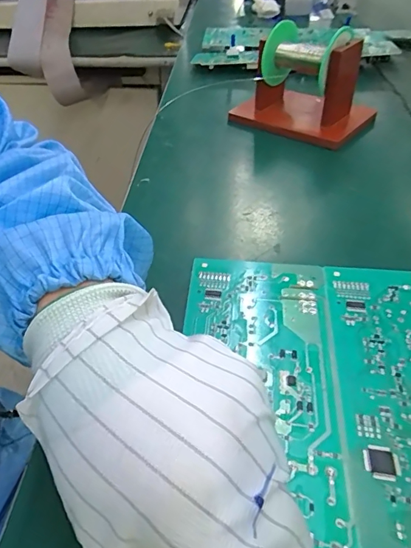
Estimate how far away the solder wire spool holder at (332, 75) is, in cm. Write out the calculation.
Endpoints: (228, 112), (376, 112)
Physical size: about 16.9 cm
Size in pixels = 376 - 228 = 148 px
Focal length: about 440 px
Distance = focal length * physical size / size in pixels = 440 * 16.9 / 148 = 50.2 cm
